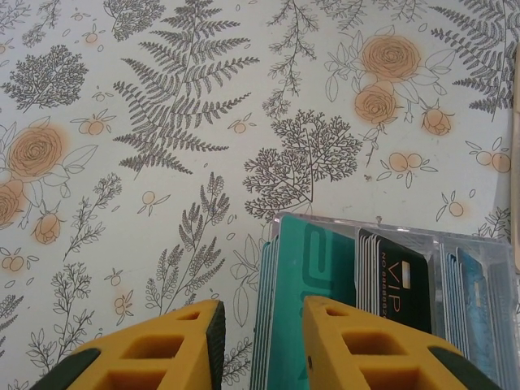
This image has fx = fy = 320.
The alignment correction needed for the fern-print cloth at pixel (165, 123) in the tool frame is 65mm left and 23mm up.
The gap between the jaw tips and the teal credit card at pixel (317, 256) is about 41mm.
The axial distance from the jaws to the fern-print cloth is 146mm.
